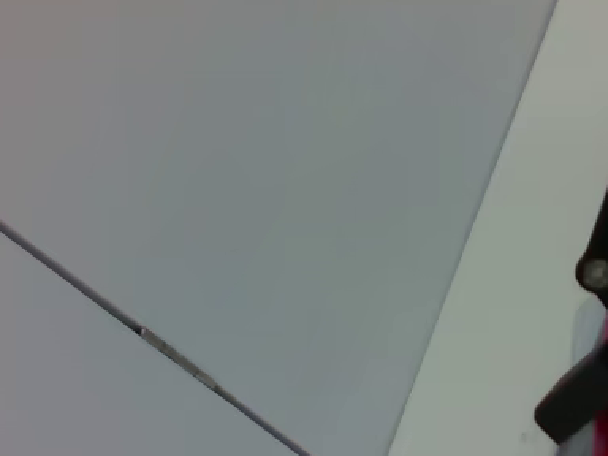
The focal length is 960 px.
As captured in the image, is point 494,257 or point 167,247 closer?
point 167,247

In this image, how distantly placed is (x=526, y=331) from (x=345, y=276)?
98 mm

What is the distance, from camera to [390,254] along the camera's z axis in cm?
52.3

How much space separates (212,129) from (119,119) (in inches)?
2.00

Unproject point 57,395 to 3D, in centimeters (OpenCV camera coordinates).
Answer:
(-9.5, 6.4, 36.6)

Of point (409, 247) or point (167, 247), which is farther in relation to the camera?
point (409, 247)

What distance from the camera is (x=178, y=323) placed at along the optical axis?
1.353 ft

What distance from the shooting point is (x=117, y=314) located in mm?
389

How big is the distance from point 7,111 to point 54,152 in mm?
24

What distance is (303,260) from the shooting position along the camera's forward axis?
47.2cm

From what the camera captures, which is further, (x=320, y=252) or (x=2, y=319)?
(x=320, y=252)

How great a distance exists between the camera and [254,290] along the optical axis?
446 millimetres

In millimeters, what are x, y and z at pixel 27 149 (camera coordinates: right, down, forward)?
(-104, -30, 365)

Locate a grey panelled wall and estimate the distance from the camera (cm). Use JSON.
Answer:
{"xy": [97, 140], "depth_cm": 38.8}

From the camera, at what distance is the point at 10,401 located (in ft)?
1.153

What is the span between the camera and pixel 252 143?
17.79 inches

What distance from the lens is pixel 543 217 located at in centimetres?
54.8

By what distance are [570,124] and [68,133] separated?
326 mm
